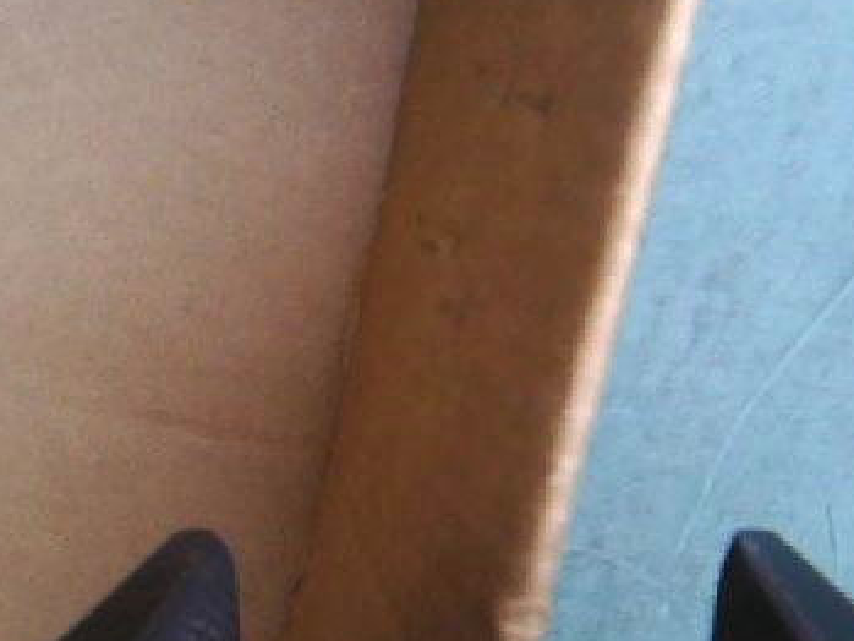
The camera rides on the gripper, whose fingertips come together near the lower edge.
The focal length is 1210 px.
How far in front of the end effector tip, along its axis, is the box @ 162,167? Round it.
I'd say 8cm.
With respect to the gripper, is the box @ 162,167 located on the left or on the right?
The answer is left.
